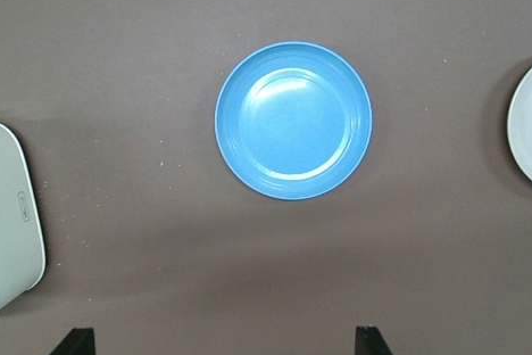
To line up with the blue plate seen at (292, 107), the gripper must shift right.
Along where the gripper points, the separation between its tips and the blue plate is 41.5 centimetres.
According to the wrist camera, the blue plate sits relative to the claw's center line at 10.6 centimetres up.
